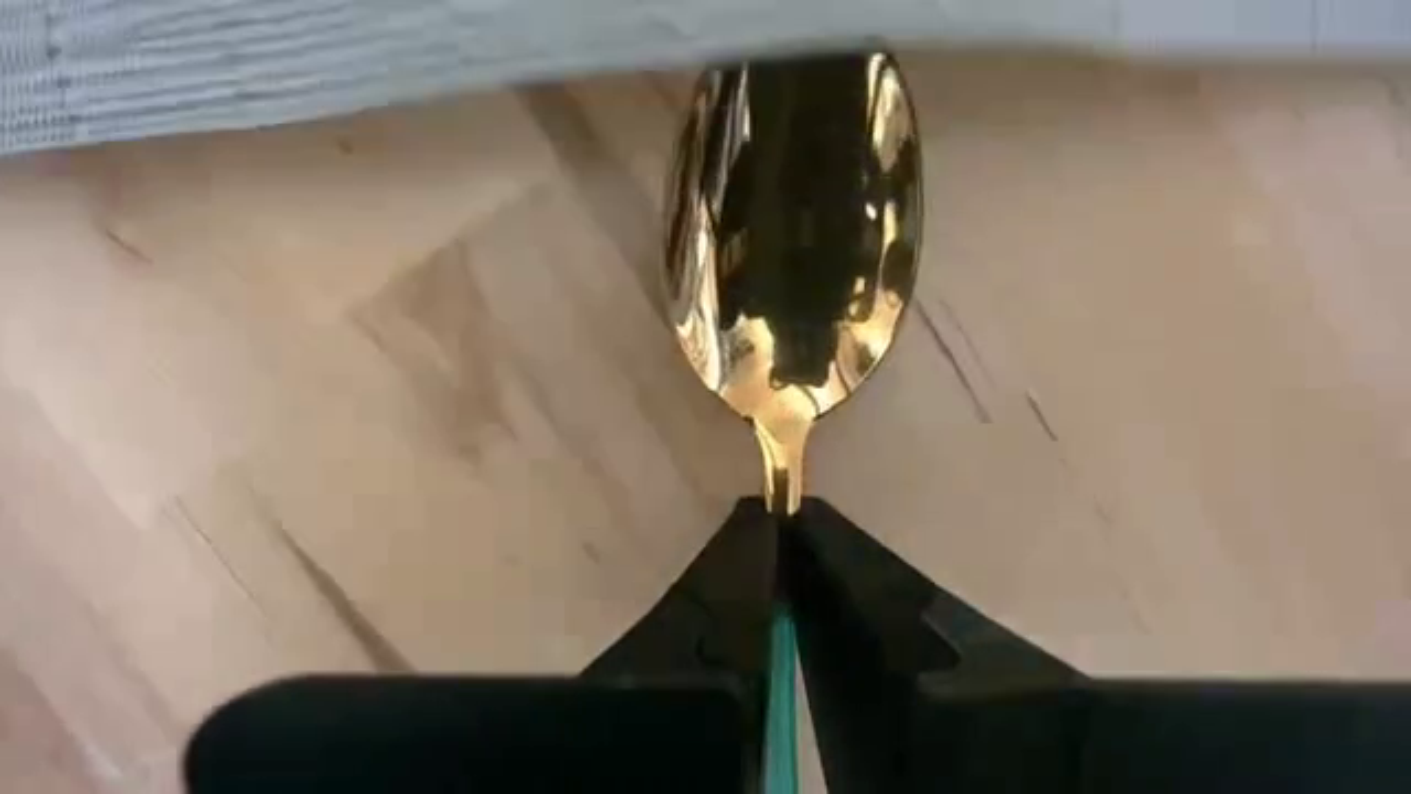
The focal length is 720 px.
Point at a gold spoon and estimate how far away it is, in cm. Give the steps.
Pixel: (796, 179)
Endpoints: (666, 285), (913, 285)
Span in the image = 913 − 666 = 247 px
Real span ≈ 3.5 cm
Distance from the camera = focal length × real span / span in the image = 720 × 3.5 / 247 = 10.2 cm
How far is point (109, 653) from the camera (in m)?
0.118
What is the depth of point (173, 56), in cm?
10.8
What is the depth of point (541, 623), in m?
0.116
